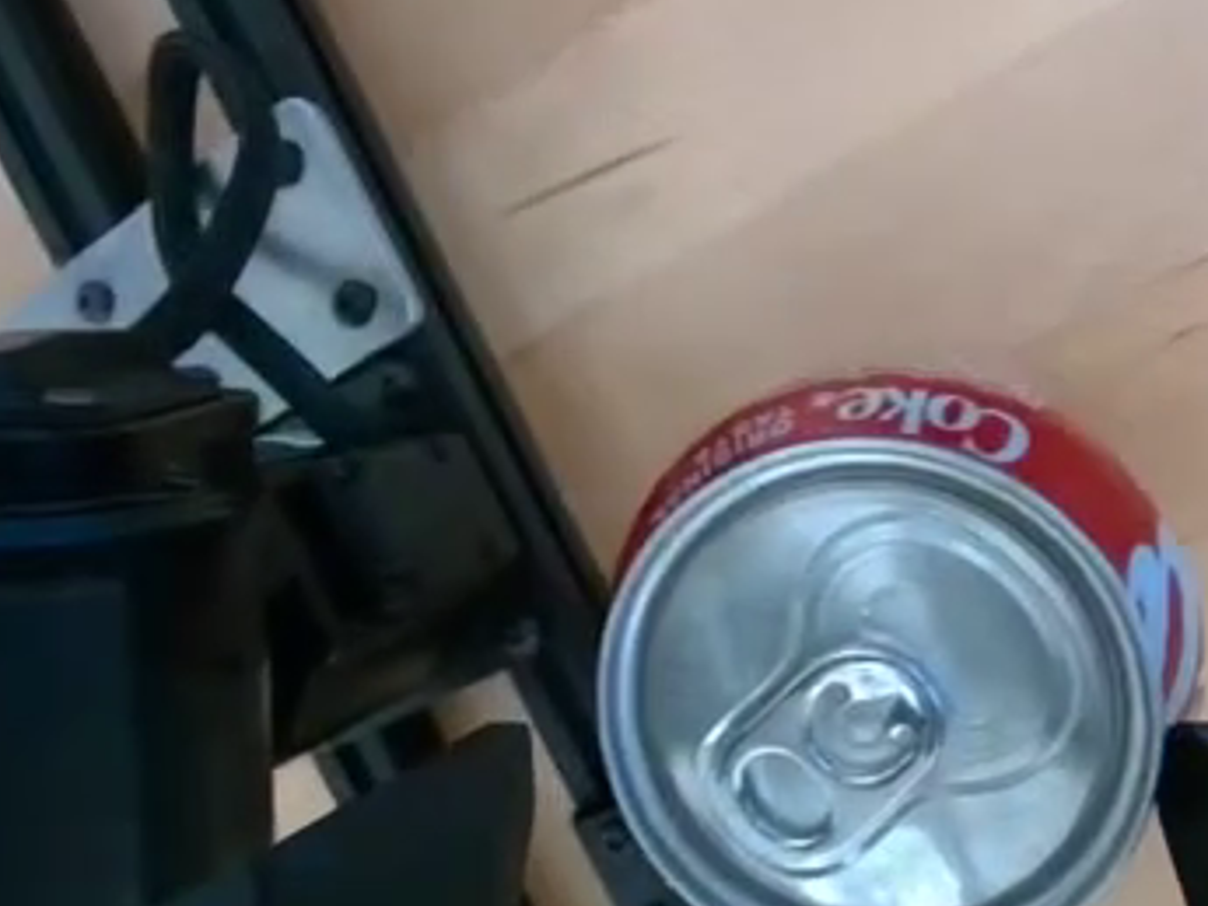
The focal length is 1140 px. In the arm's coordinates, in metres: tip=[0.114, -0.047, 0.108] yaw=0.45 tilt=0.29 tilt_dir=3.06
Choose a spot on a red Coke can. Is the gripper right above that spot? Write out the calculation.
Red Coke can: pixel (887, 687)
Where the gripper would land: (846, 764)
Offset right in the image ≈ 0.004 m
Offset up in the image ≈ 0.008 m
Image right, in the arm's axes = (cos(yaw), sin(yaw)) = (cos(0.45), sin(0.45)) = (0.900, 0.435)
Image up, in the arm's axes = (-sin(yaw), cos(yaw)) = (-0.435, 0.900)
Move = offset right × image right + offset up × image up = 0.004 × (0.900, 0.435) + 0.008 × (-0.435, 0.900) = (0.000, 0.009) m
Goal = tip + move = (0.114, -0.047) + (0.000, 0.009) = (0.114, -0.038) m
Length of the move = √(0.000² + 0.009²) = 0.009 m
Lined up (within 0.02 m)? 0.009 < 0.02, so yes
